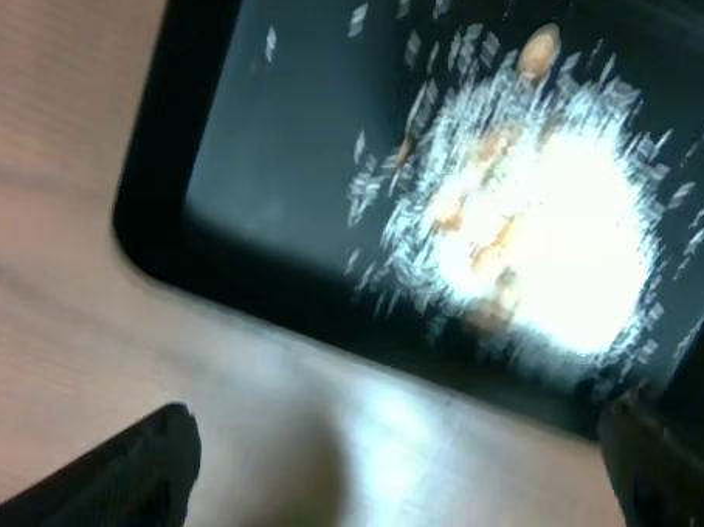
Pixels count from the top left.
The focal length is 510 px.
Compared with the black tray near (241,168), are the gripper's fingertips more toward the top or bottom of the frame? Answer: The gripper's fingertips are nearer the bottom of the frame than the black tray near (241,168).
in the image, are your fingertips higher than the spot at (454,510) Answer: Yes.
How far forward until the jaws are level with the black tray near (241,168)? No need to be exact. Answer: 15 centimeters ahead.
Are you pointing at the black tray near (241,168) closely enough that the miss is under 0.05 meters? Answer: no
